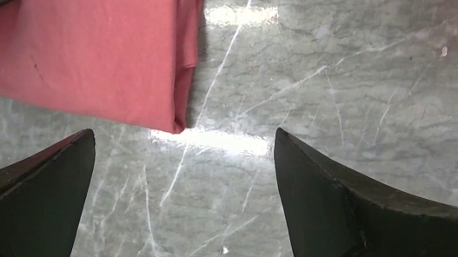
### Estimate how much forward motion is left before the fingertips draw even with the red cloth at (97, 39). Use inches. Answer in JSON.
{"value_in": 7.4}

### Relative to the gripper, how far over to the left or right is the red cloth at (97, 39)? Use inches. Answer in JSON. Count right as positive.
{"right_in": -3.8}

